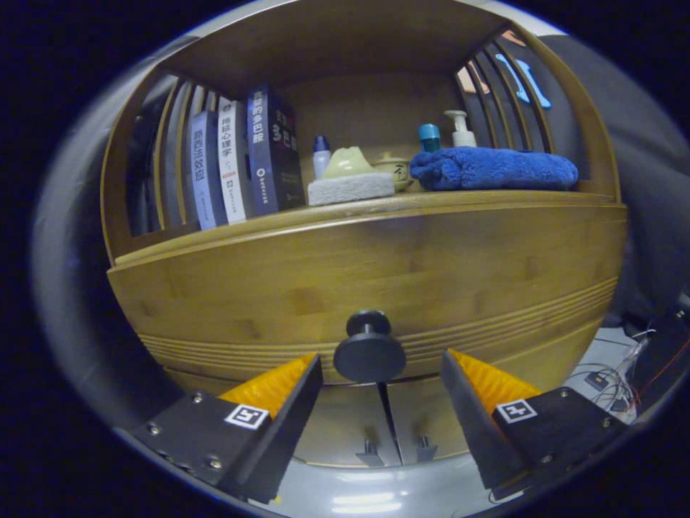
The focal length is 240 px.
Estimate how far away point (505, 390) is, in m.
0.086
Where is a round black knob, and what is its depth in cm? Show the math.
Location: (367, 369)
Edges: (337, 346), (401, 346)
Size in pixels = 401 - 337 = 64 px
Real size ≈ 3.2 cm
Distance from the camera = focal length × real size / size in pixels = 240 × 3.2 / 64 = 12.0 cm
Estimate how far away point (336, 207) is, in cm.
13.1
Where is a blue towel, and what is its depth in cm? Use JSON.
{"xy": [460, 167], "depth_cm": 18.6}
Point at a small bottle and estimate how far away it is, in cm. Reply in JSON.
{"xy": [320, 148], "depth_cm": 34.2}
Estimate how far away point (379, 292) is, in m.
0.136
